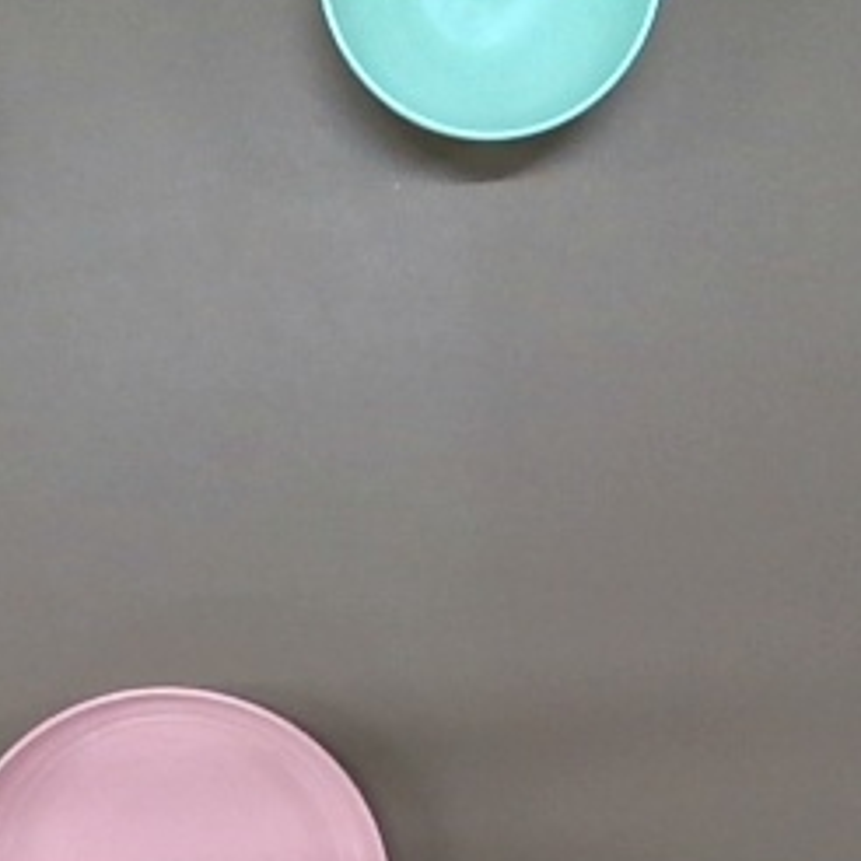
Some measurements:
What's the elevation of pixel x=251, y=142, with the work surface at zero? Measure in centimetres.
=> Its height is 0.0 centimeters.
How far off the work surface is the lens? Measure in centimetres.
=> The camera is at 60.3 centimeters.
